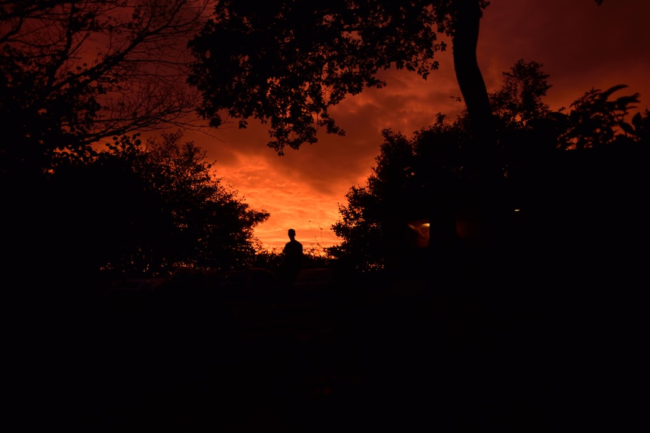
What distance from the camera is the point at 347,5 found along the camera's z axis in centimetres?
874

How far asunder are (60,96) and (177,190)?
1075 inches

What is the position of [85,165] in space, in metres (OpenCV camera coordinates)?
(-6.69, -1.42, 9.28)

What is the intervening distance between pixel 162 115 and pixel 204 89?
7.98ft

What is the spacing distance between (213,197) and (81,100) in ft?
94.7

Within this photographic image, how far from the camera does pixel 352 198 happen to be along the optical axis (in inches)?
1346

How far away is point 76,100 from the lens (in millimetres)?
6004

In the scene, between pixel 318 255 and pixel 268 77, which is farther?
pixel 318 255

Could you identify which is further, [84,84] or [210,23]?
[210,23]

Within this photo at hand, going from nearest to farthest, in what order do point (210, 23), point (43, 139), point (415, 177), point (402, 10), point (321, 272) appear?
1. point (43, 139)
2. point (210, 23)
3. point (402, 10)
4. point (321, 272)
5. point (415, 177)

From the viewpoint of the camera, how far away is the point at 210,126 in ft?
25.6

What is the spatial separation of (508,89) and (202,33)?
24.2m

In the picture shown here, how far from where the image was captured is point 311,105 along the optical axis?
10.1 meters

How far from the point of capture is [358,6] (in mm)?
8906

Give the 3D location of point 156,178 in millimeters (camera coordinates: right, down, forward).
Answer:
(-15143, -3398, 29938)

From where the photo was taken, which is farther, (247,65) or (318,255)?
(318,255)

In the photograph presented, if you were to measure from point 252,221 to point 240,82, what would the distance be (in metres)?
30.5

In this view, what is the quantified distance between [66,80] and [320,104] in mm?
6284

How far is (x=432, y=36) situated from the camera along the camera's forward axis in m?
10.5

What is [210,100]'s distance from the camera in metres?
8.89

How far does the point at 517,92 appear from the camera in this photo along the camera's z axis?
24.7 meters

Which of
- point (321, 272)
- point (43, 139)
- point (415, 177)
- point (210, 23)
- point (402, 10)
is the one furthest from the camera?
point (415, 177)

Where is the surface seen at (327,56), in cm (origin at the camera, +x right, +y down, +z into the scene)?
(9, -480, 998)
